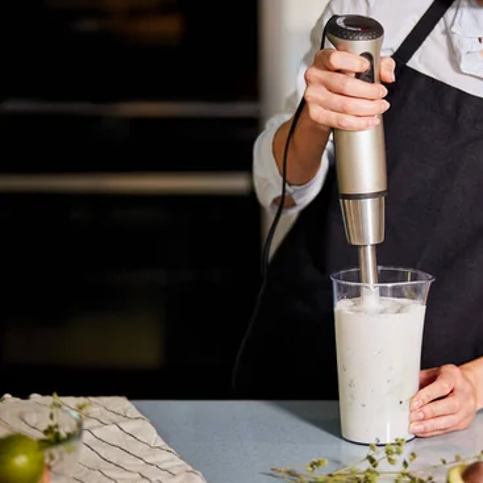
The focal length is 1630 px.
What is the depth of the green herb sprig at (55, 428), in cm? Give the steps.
Edge pixels: (57, 394), (43, 447)
True span ~ 5.4 cm
Apparent span = sqrt((57 - 43)**2 + (447 - 394)**2) = 55 px
Depth = focal length * true span / apparent span = 1630 * 5.4 / 55 = 160.0 cm
